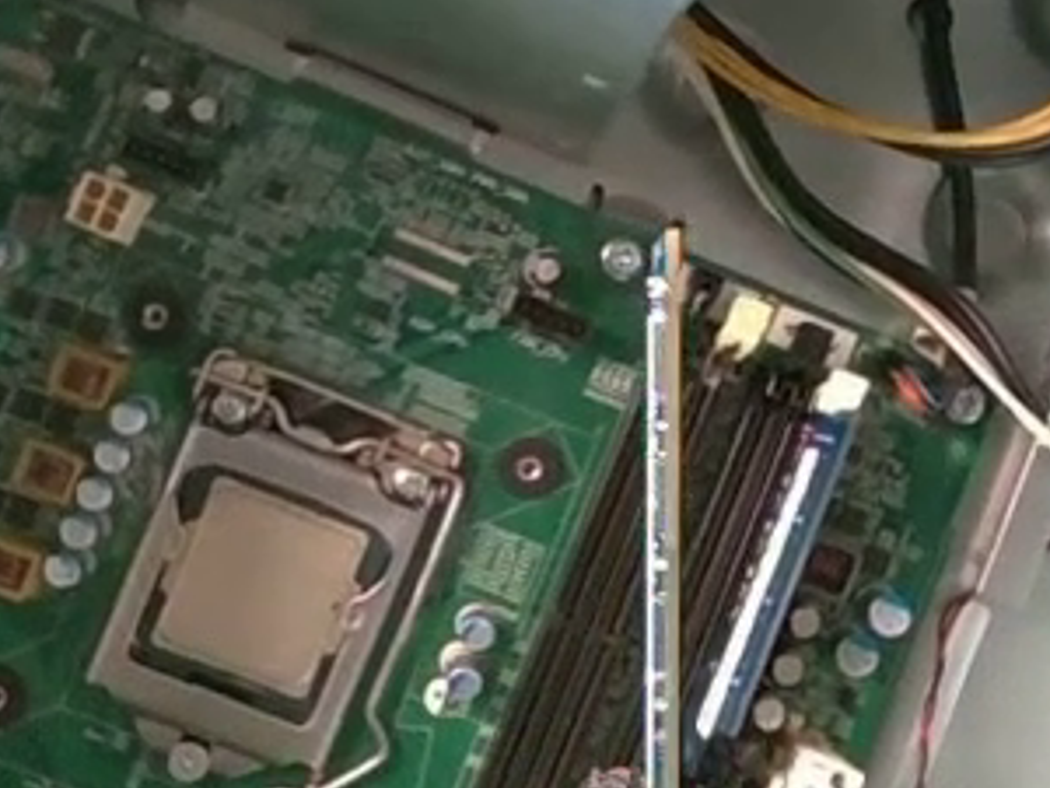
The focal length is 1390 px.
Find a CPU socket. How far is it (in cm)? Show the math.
Position in the image: (292, 548)
Opposite edges: (217, 767), (355, 403)
Span in pixels = sqrt((355 - 217)**2 + (767 - 403)**2) = 389 px
True span ~ 7.1 cm
Distance = focal length * true span / span in pixels = 1390 * 7.1 / 389 = 25.4 cm
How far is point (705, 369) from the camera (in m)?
0.26
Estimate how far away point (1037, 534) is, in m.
0.28
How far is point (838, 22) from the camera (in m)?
0.28
